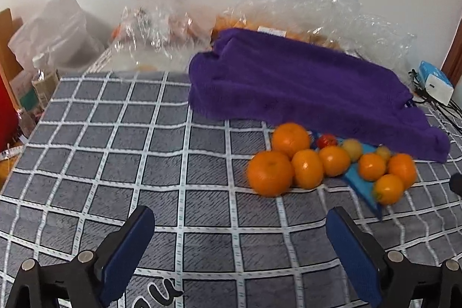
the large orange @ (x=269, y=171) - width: 4.1 cm
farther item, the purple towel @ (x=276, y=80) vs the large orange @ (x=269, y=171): the purple towel
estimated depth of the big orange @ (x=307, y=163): 19.7 cm
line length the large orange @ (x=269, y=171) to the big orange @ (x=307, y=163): 3.7 cm
